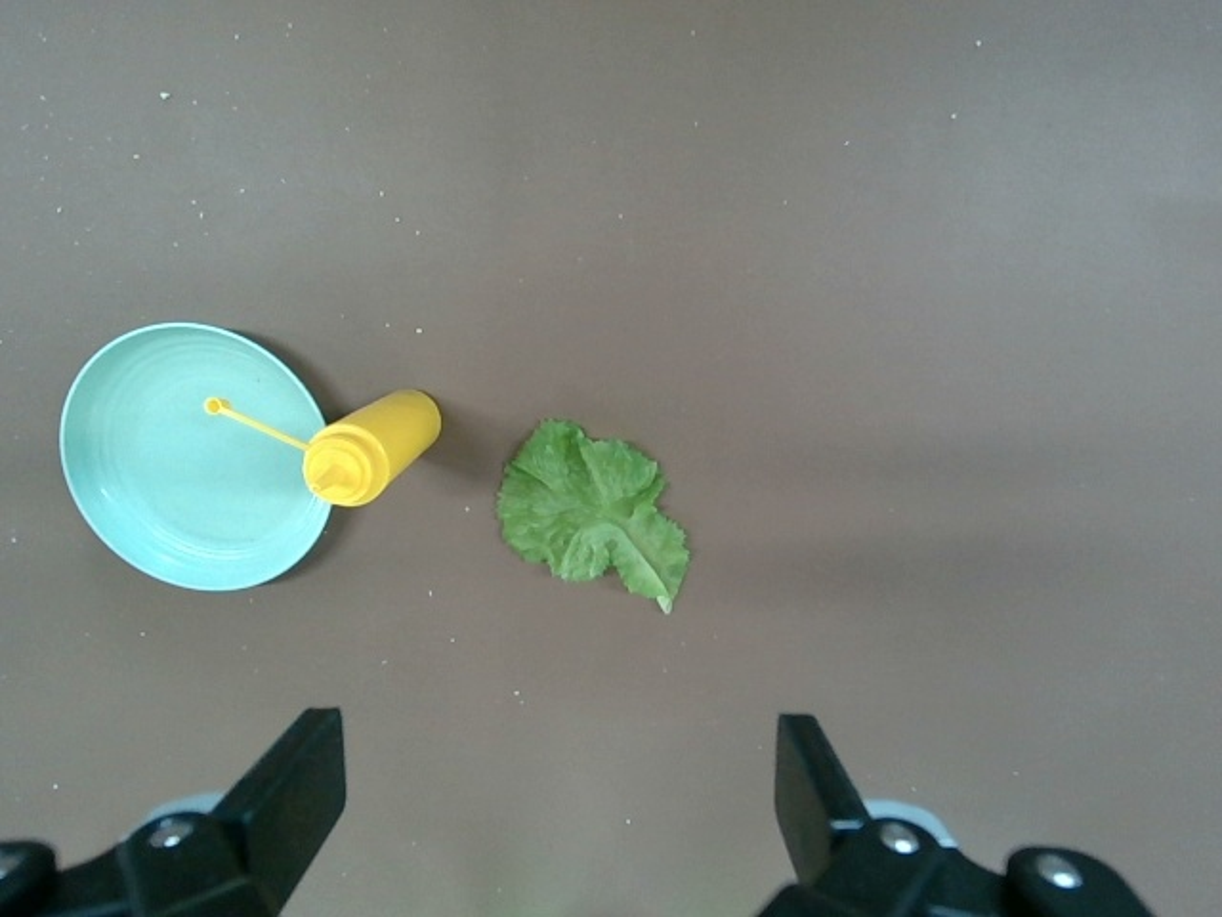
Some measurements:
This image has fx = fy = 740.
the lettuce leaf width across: 5.9 in.
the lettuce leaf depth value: 21.6 in.
